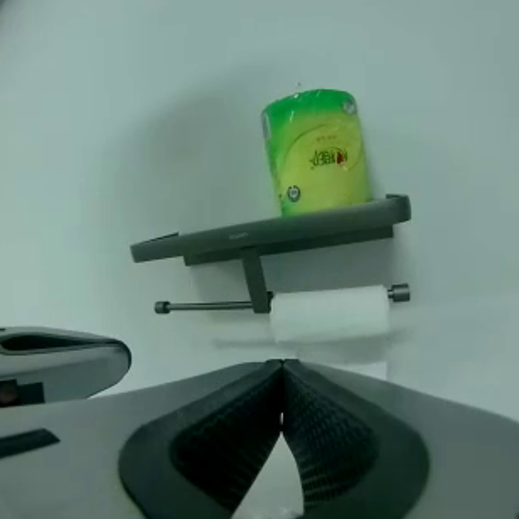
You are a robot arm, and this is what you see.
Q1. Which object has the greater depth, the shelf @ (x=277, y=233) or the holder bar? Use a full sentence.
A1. Comparing the shelf with the holder bar, the object at greater depth is the holder bar.

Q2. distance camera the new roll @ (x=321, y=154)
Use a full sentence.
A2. From the lens, the new roll @ (x=321, y=154) is about 20.1 centimetres away.

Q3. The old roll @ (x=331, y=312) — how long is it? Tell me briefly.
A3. Along its longest axis, the old roll @ (x=331, y=312) measures 10.8 centimetres.

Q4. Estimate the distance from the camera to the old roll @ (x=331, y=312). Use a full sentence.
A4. The image puts the old roll @ (x=331, y=312) at a depth of 21.5 centimetres.

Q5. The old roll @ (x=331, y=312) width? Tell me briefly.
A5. In reality, the old roll @ (x=331, y=312) is 4.6 centimetres wide.

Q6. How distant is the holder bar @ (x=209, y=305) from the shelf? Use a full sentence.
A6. The estimated distance from the holder bar to the shelf is 12.5 centimetres.

